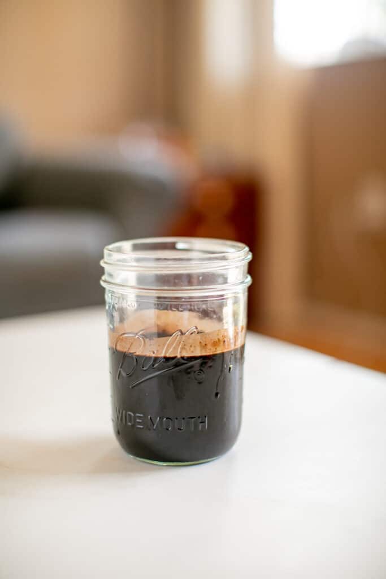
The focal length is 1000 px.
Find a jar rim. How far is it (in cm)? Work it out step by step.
Position in the image: (174, 254)
Edge pixels: (104, 255), (250, 253)
Span in the image = √((250 - 104)² + (255 - 253)²) = 146 px
Actual span ≈ 8.7 cm
Distance = focal length × actual span / span in the image = 1000 × 8.7 / 146 = 59.6 cm
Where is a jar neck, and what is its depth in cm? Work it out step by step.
Position in the image: (176, 266)
Edge pixels: (100, 264), (246, 266)
Span in the image = √((246 - 100)² + (266 - 264)²) = 146 px
Actual span ≈ 8.2 cm
Distance = focal length × actual span / span in the image = 1000 × 8.2 / 146 = 56.2 cm
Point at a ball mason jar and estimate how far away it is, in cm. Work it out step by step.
Position in the image: (176, 345)
Edge pixels: (176, 237), (177, 463)
Span in the image = √((177 - 176)² + (463 - 237)²) = 226 px
Actual span ≈ 12.4 cm
Distance = focal length × actual span / span in the image = 1000 × 12.4 / 226 = 54.9 cm
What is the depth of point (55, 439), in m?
0.60
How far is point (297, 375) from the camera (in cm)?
71.6
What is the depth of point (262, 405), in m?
0.65
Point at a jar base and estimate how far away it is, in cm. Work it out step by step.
Position in the image: (174, 463)
Edge pixels: (129, 456), (218, 458)
Span in the image = √((218 - 129)² + (458 - 456)²) = 89 px
Actual span ≈ 5.0 cm
Distance = focal length × actual span / span in the image = 1000 × 5.0 / 89 = 56.2 cm
